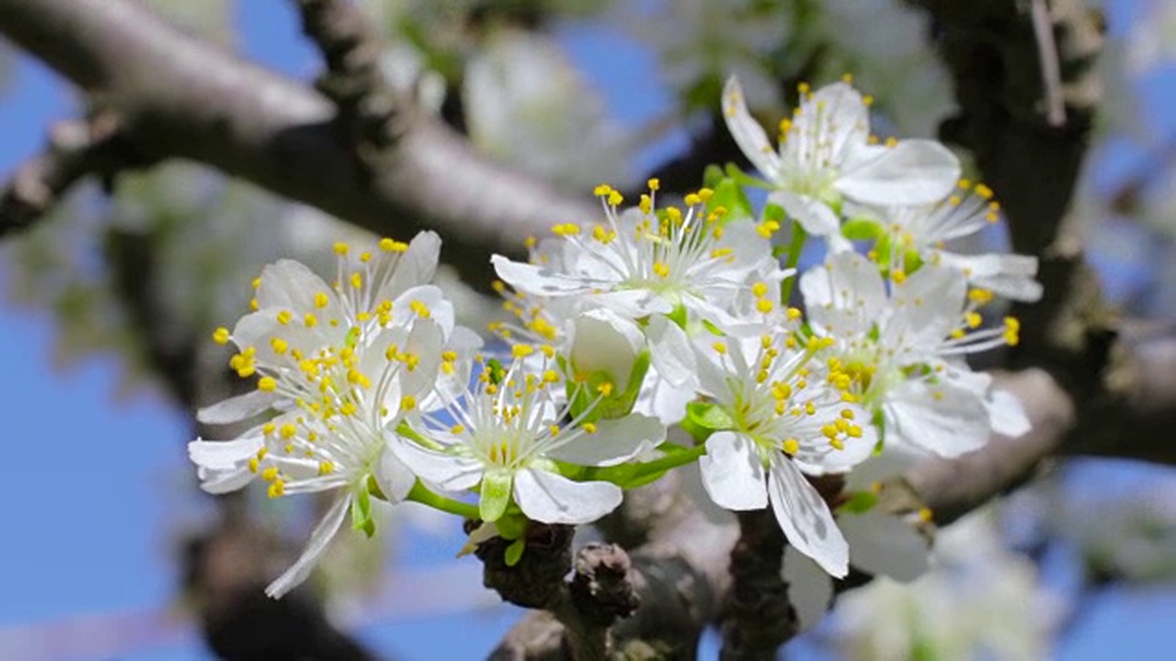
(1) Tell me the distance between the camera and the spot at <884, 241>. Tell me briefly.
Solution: Roughly 19.9 centimeters from the viewpoint.
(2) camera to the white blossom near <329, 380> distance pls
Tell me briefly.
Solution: About 17.4 centimeters from the camera.
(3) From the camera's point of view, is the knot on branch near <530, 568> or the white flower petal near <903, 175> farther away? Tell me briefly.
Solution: The white flower petal is the more distant one.
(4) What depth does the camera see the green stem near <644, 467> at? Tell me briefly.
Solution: Its depth is about 17.0 centimeters.
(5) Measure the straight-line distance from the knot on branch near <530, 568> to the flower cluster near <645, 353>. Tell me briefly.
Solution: About 1.8 centimeters, straight-line.
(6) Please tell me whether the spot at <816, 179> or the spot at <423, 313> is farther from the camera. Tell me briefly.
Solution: The spot at <816, 179> is further away.
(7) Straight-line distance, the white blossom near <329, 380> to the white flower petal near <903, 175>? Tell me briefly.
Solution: It comes to 5.5 centimeters.
